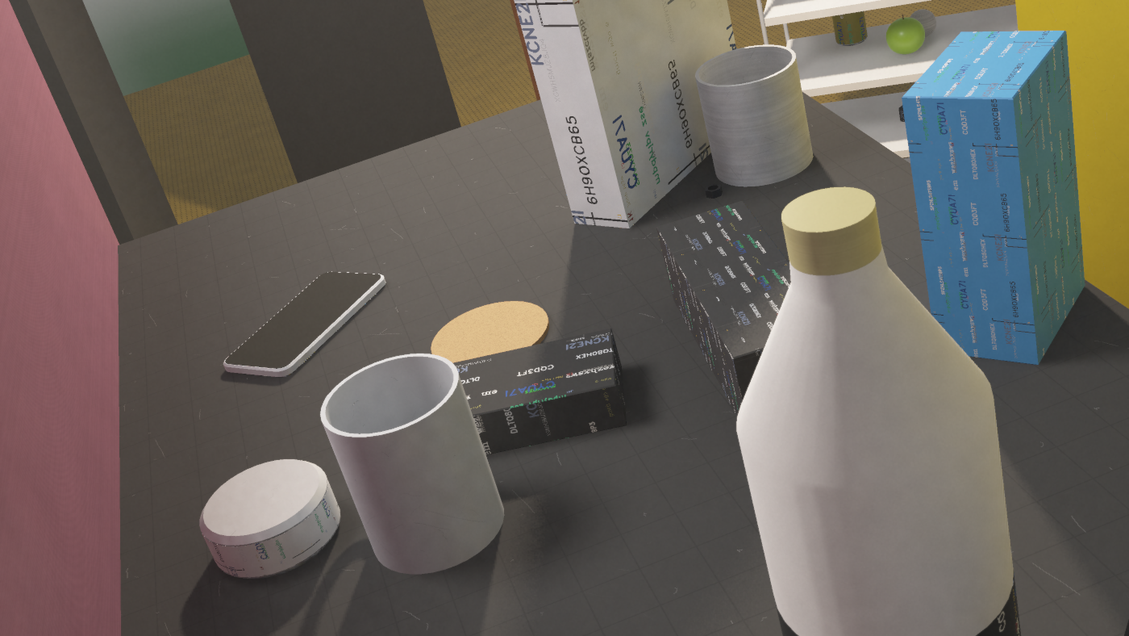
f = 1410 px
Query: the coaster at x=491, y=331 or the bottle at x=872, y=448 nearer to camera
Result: the bottle
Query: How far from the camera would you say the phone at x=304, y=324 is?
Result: 115.6 centimetres
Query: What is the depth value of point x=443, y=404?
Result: 81.2 centimetres
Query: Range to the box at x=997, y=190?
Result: 82.8 centimetres
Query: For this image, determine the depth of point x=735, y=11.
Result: 434.0 centimetres
